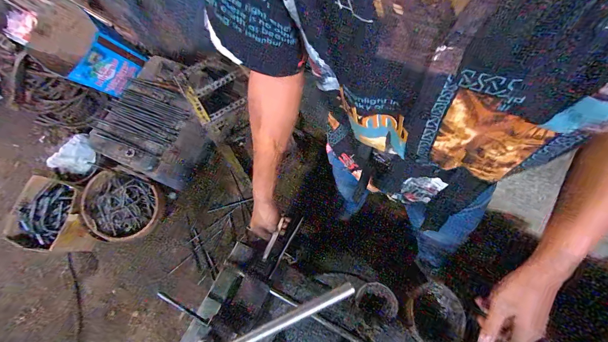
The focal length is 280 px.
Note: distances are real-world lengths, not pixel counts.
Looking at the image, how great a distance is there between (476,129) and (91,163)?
1.53 metres

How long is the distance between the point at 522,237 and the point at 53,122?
2.10m

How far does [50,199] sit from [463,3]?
5.210ft

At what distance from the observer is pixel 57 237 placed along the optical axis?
46.29 inches

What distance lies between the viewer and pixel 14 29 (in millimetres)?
1589

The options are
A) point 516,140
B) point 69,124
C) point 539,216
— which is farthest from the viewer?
point 69,124

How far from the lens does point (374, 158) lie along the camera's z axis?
0.46 meters

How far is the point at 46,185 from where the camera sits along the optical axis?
4.078 feet

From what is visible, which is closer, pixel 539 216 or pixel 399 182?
pixel 399 182

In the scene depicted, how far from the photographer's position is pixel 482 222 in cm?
61.5

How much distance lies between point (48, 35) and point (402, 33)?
2.04 m

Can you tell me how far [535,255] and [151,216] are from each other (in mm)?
1354

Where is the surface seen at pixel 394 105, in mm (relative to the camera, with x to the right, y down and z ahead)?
(93, -68, 287)

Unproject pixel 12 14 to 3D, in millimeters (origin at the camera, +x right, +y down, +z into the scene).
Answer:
(-1665, -896, 1582)

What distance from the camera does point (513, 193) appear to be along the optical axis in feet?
1.90

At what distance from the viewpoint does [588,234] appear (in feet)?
1.06

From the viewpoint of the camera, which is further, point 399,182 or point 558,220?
point 399,182

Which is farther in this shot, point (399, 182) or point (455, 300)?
point (455, 300)

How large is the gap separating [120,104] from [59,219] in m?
0.57

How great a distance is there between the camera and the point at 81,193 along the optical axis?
3.985ft

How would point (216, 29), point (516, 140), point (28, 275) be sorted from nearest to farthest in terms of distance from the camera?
point (516, 140), point (216, 29), point (28, 275)

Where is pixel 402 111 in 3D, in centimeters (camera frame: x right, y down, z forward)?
(10.3, -6.2, 28.9)

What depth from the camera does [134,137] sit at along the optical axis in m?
1.12
